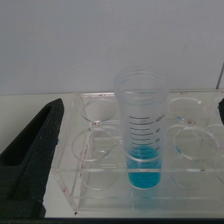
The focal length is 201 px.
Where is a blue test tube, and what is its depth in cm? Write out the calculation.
Location: (142, 131)
Opposite edges: (121, 132), (165, 125)
Apparent span = √((165 - 121)² + (132 - 125)²) = 45 px
True span ≈ 2.7 cm
Depth = focal length · true span / apparent span = 201 · 2.7 / 45 = 12.1 cm
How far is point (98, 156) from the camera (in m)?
0.220
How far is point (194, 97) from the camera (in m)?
0.286
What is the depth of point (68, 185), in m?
0.202
